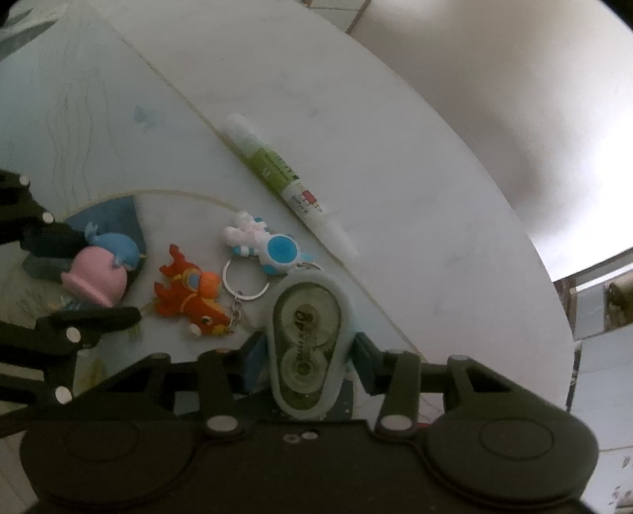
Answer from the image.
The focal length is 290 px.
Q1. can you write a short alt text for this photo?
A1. a robot gripper reaches over a round pale table holding small figure keychains, a glue-pen-like tube and a correction tape dispenser.

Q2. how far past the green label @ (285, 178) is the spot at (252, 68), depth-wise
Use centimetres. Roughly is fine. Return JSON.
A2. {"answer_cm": 5}

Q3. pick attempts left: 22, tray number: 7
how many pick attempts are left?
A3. there are 22 pick attempts left.

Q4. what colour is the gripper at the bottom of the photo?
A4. the gripper is black.

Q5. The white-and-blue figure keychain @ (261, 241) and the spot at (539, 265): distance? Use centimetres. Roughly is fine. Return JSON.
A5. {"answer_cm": 41}

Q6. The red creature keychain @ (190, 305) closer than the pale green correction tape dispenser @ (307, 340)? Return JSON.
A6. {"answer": false}

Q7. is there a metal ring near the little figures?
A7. yes, there is.

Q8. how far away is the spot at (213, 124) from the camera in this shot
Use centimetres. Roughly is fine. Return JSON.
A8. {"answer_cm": 21}

